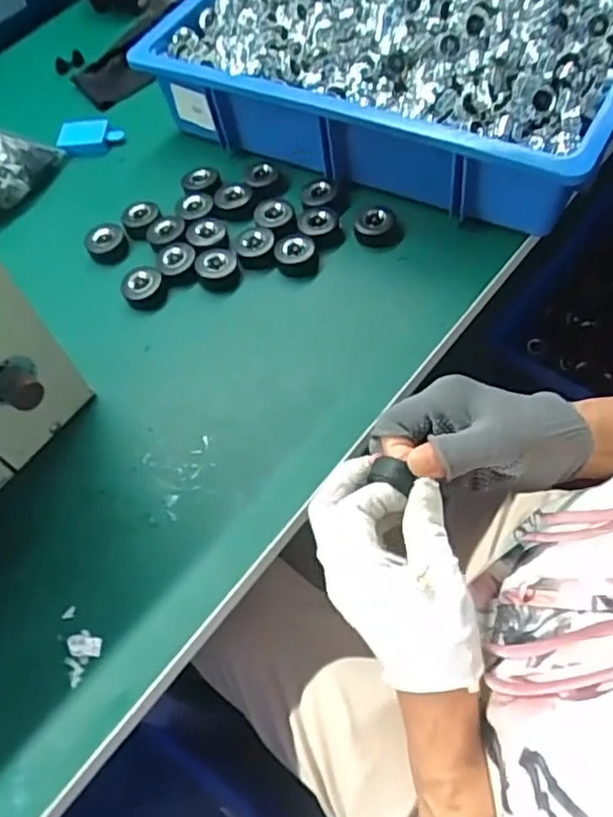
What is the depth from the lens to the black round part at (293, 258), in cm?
57.8
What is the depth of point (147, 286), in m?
0.569
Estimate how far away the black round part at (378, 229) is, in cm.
58.2
